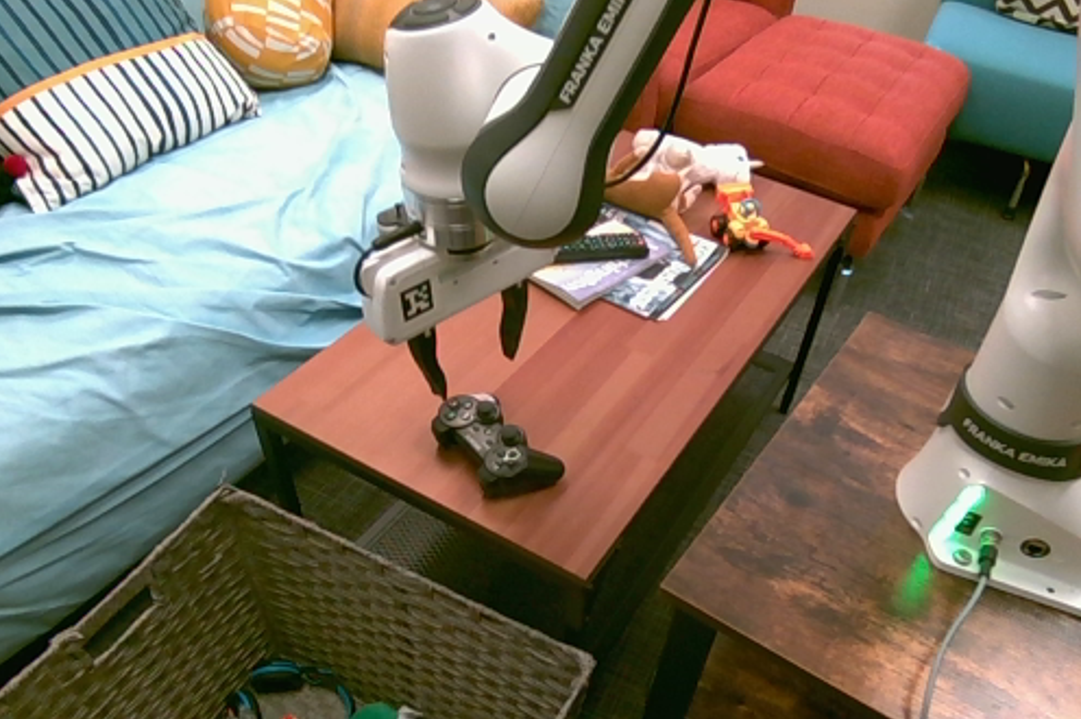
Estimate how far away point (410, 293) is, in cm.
72.5
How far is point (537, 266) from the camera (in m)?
0.813
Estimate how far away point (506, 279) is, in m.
0.794
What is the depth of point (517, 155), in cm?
55.7
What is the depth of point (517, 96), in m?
0.590
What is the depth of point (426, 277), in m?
0.728
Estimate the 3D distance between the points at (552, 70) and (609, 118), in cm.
4.5
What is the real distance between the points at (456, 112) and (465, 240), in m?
0.107
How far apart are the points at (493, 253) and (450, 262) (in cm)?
5.0
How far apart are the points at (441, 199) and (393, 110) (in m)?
0.073
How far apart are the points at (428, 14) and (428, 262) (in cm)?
18.8
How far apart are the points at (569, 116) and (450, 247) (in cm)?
20.0
